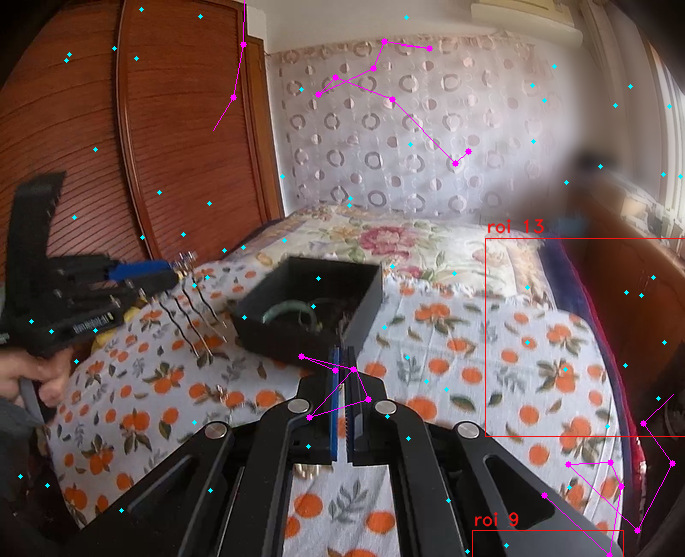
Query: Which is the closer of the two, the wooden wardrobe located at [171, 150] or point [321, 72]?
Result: Of the wooden wardrobe located at [171, 150] and point [321, 72], the lower depth value goes to the wooden wardrobe located at [171, 150].
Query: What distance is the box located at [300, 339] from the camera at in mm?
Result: Seen from the camera, the box located at [300, 339] lies at a depth of 226 millimeters.
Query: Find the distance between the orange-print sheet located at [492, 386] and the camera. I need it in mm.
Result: Looking through the camera, the orange-print sheet located at [492, 386] is about 208 millimeters away.
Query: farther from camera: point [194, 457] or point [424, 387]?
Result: For point [194, 457] versus point [424, 387], the deeper object is point [424, 387].
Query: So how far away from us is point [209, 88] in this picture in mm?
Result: Point [209, 88] sits 816 millimeters from the camera.
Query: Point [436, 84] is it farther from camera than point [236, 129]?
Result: yes
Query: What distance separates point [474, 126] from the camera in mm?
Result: The camera is separated from point [474, 126] by 1467 millimeters.
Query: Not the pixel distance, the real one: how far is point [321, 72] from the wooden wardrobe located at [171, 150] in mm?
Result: As the crow flies, point [321, 72] to the wooden wardrobe located at [171, 150] is 1558 millimeters.
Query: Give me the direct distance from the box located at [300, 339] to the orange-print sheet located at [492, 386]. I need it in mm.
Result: In the real scene, the box located at [300, 339] and the orange-print sheet located at [492, 386] are separated by 186 millimeters, point to point.
